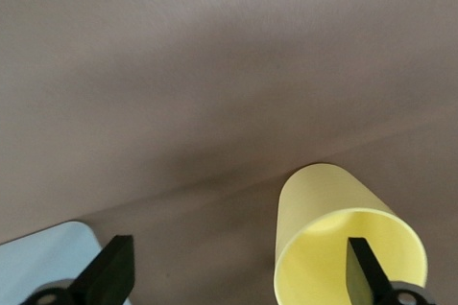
the yellow cup left-right relation to gripper	right
remaining gripper advance to the yellow cup	0.8 inches
